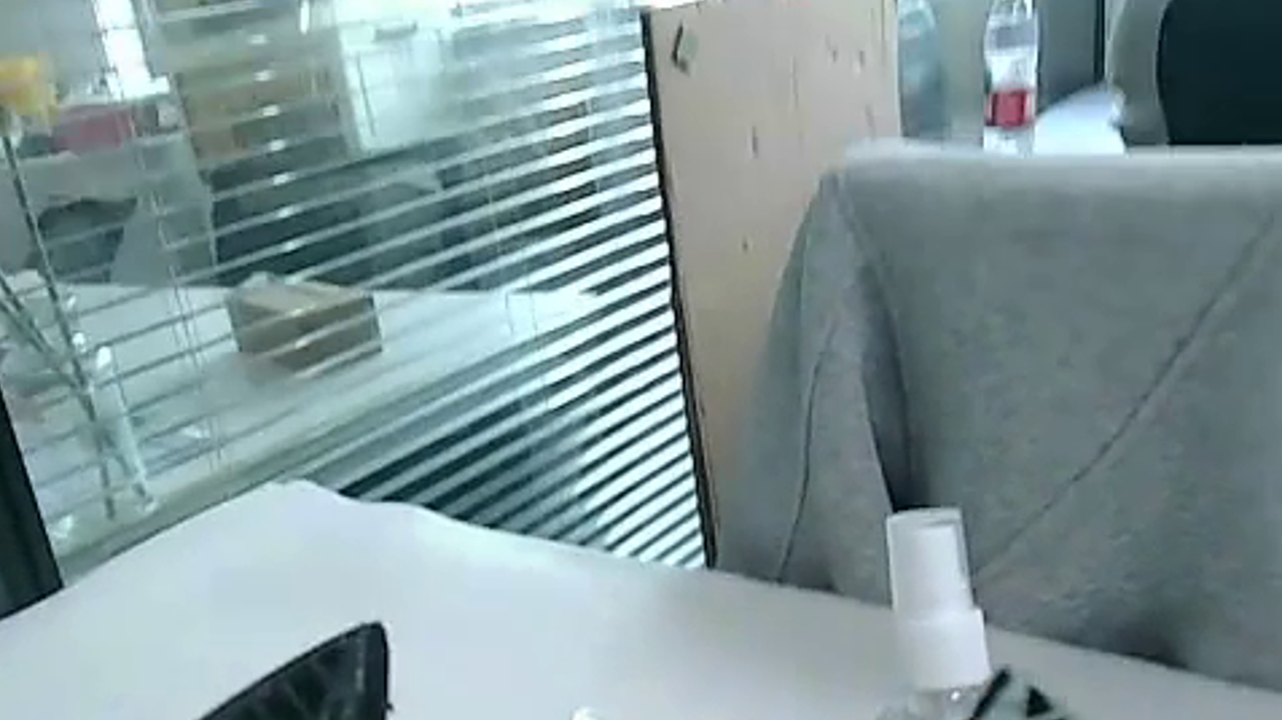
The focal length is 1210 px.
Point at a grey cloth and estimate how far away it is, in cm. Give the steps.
Pixel: (1062, 347)
Endpoints: (1022, 630), (1025, 160)
Apparent size = sqrt((1025 - 1022)^2 + (630 - 160)^2) = 470 px
Real size: about 19.5 cm
Distance from the camera = focal length * real size / apparent size = 1210 * 19.5 / 470 = 50.2 cm
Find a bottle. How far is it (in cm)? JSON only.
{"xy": [931, 662], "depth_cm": 32.0}
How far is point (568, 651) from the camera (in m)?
0.56
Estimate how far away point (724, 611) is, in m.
0.58
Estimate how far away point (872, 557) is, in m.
0.55
